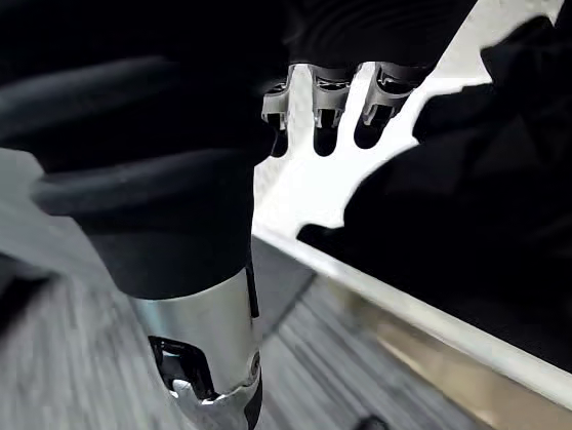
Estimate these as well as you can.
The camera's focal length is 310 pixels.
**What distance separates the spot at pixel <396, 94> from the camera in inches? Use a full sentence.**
Looking through the camera, the spot at pixel <396, 94> is about 5.2 inches away.

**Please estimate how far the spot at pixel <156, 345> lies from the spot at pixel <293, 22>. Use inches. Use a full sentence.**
The actual distance between the spot at pixel <156, 345> and the spot at pixel <293, 22> is close to 3.1 inches.

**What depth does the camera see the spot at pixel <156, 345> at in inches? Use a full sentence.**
The distance between the lens and the spot at pixel <156, 345> is 3.0 inches.

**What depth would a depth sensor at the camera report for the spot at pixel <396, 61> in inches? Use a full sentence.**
Relative to the camera, the spot at pixel <396, 61> sits at a depth of 3.5 inches.

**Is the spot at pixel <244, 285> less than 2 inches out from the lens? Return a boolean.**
false

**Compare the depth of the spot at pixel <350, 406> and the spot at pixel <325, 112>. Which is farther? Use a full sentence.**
When the spot at pixel <350, 406> and the spot at pixel <325, 112> are compared by camera distance, the farther is the spot at pixel <350, 406>.

